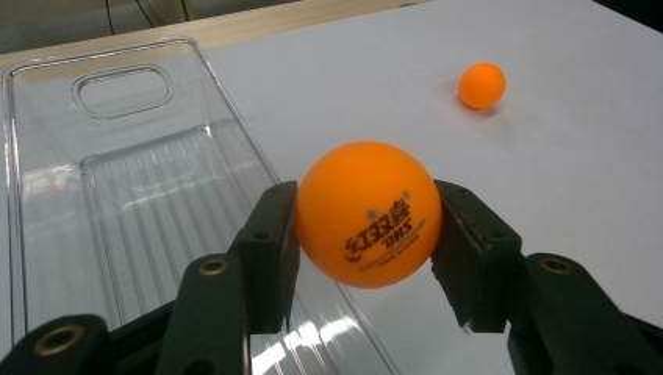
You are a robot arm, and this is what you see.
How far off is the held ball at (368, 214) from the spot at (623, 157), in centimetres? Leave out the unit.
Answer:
34
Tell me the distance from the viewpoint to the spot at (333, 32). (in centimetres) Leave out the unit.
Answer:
38
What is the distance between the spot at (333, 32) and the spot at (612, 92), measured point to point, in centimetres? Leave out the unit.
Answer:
30
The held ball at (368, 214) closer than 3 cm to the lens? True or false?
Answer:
false
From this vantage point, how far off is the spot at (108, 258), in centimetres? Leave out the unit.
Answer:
20
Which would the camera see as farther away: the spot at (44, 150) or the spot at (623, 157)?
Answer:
spot at (623, 157)
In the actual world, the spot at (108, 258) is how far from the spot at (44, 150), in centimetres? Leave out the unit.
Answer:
9
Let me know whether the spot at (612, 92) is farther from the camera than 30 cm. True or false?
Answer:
true
